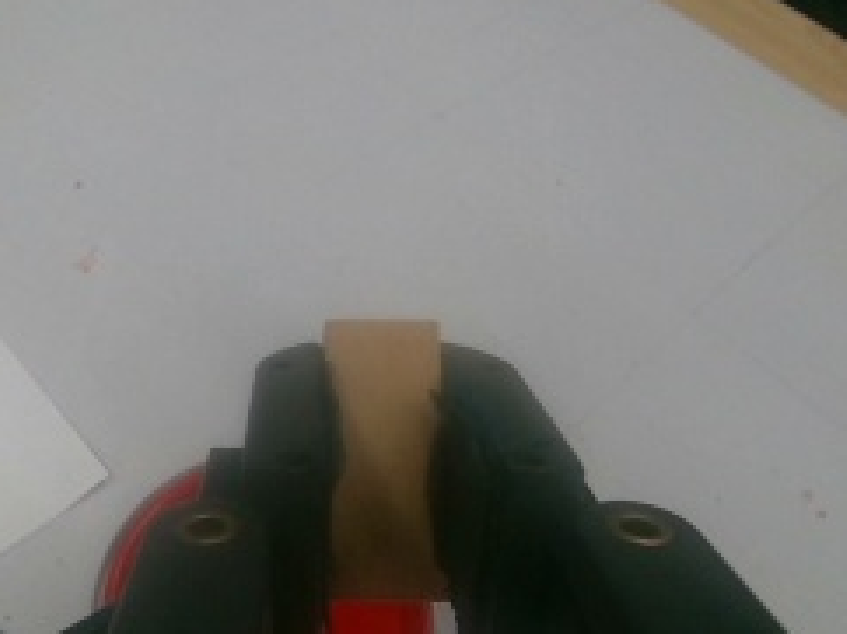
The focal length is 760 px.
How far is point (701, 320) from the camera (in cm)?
25.4
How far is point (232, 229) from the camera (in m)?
0.251
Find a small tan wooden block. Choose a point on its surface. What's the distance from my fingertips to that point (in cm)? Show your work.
Where the fingertips would meet: at (377, 432), depth ≈ 11.2 cm
Small tan wooden block: at (383, 352), depth ≈ 10.1 cm
Forward = object depth − fingertip depth = 10.1 − 11.2 = -1.1 cm
Right of the fingertips ≈ 0.0 cm
Down from the fingertips ≈ -1.1 cm
Distance = √(forward² + right² + down²) = √((-1.1)² + 0.0² + (-1.1)²) = 1.6 cm
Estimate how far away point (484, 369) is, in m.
0.099
